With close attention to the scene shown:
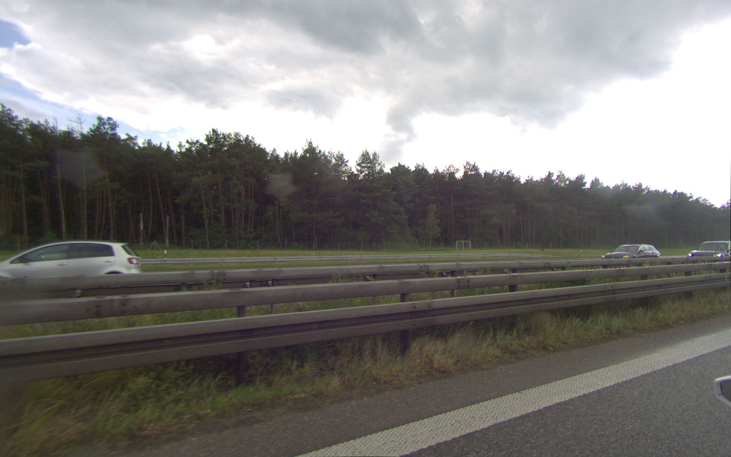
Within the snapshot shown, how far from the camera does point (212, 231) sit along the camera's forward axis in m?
47.7

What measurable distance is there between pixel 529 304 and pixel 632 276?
422 centimetres

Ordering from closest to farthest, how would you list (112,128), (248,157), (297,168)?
(112,128)
(248,157)
(297,168)

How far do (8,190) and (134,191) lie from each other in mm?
45280

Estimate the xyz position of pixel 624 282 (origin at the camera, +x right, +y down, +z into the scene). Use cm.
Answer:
(476, 92, 695)

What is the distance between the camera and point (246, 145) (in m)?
47.6

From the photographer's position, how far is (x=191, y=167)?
45617mm

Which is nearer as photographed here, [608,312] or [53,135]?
[608,312]

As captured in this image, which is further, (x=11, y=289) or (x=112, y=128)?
(x=112, y=128)

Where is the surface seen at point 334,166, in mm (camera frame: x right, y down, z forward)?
(-5088, -9281, 55768)

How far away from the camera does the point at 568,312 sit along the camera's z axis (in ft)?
20.0

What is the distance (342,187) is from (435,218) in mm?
16467

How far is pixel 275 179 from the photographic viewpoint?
150 ft

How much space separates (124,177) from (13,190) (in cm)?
4515

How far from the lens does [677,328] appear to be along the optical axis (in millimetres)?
5859

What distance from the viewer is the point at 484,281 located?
545cm

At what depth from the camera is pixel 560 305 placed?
21.6 feet

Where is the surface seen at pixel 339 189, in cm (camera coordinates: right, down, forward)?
(-400, -555, 5208)

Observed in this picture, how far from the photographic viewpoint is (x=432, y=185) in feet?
221

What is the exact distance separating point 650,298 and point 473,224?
5886cm

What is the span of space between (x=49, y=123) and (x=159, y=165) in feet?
38.0

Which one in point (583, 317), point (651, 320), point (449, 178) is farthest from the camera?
point (449, 178)
